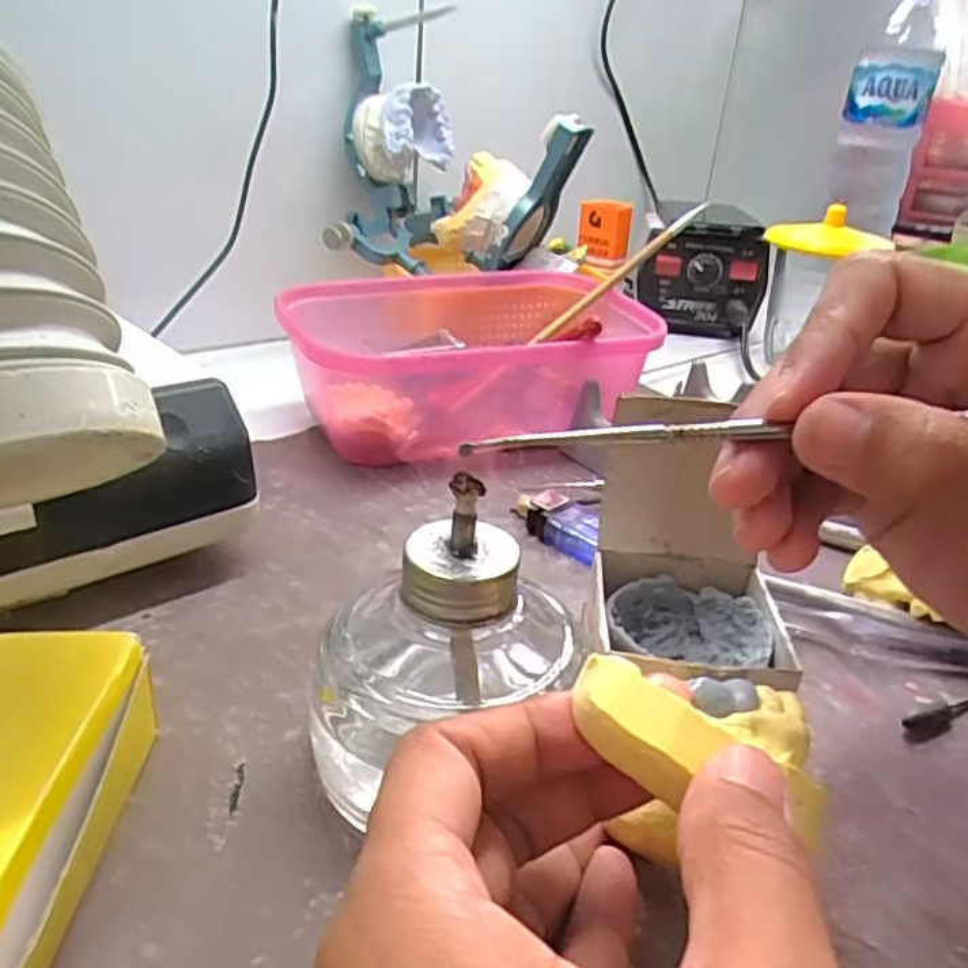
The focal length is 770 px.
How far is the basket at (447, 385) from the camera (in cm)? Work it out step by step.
Edge pixels: (298, 380), (664, 340)
Physical size ≈ 20.2 cm
Size in pixels = √((664 - 298)² + (380 - 340)²) = 368 px
Depth = focal length × physical size / size in pixels = 770 × 20.2 / 368 = 42.3 cm
